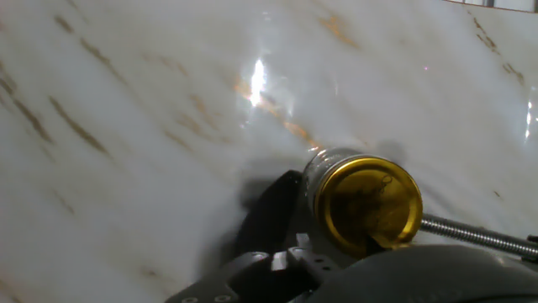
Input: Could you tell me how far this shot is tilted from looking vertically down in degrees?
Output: 3 deg
